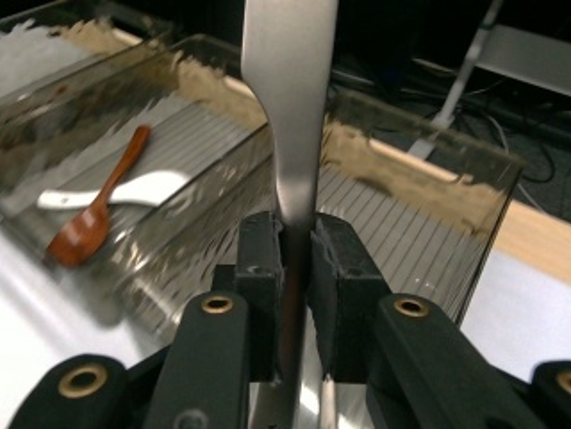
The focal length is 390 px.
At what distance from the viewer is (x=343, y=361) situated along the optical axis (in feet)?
0.245

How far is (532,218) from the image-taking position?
39.0cm

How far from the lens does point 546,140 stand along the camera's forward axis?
1623 millimetres

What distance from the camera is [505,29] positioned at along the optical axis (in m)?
1.439

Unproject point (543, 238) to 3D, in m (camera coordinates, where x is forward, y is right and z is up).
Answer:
(0.376, 0.236, -0.022)

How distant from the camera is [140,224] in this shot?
0.744 ft

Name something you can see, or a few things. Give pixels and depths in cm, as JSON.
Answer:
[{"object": "white spoon", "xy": [125, 190], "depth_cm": 32.7}, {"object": "silver metal utensil", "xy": [289, 72], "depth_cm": 7.7}, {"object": "brown wooden spoon", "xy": [95, 206], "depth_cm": 30.9}]

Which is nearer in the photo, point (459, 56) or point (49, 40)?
point (49, 40)

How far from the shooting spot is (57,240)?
0.283 m

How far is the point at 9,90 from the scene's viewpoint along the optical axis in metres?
0.428

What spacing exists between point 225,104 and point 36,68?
24.2 centimetres

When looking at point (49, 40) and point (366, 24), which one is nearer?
point (49, 40)

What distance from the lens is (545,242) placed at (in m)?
0.373

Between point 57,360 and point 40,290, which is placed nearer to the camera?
point 57,360

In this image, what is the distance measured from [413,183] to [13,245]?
13.44 inches

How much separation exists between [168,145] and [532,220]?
1.190 ft

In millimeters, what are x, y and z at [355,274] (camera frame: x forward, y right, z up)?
(73, 13, -11)

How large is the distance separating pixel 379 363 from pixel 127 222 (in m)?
0.292
